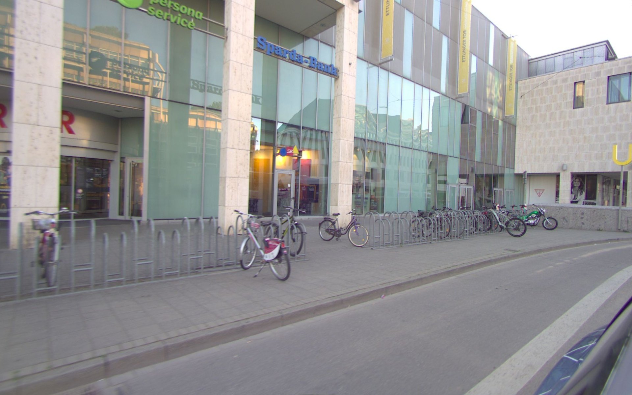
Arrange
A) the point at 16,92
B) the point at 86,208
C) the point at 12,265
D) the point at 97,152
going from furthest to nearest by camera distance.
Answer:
the point at 86,208 > the point at 97,152 > the point at 16,92 > the point at 12,265

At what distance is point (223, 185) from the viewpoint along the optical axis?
420 inches

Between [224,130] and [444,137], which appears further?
[444,137]

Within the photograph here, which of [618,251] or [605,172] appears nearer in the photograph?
[618,251]

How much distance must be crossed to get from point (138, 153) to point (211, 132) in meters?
3.14

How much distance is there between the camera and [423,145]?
23792 millimetres

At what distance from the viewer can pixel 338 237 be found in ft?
32.5

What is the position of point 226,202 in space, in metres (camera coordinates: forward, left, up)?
(10.56, 2.77, -0.27)

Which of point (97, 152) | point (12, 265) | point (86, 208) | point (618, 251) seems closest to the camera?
point (12, 265)

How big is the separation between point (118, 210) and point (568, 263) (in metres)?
15.5

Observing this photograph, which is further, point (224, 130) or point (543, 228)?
point (543, 228)

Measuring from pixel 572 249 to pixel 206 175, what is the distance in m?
13.1

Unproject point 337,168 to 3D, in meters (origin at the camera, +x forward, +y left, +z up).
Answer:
(13.90, -1.10, 1.04)

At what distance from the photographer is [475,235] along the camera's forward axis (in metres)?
12.3

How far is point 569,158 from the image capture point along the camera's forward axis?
31977 millimetres

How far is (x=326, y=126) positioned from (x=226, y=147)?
8.16 m

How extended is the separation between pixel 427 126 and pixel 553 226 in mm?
10403

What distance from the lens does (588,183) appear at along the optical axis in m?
33.4

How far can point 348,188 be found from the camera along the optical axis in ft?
46.4

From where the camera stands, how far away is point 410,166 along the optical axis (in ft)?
74.5

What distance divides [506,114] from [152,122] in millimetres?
33471

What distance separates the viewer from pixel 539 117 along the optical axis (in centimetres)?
3399

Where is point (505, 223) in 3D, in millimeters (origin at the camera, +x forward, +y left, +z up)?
(13179, -7817, -1162)
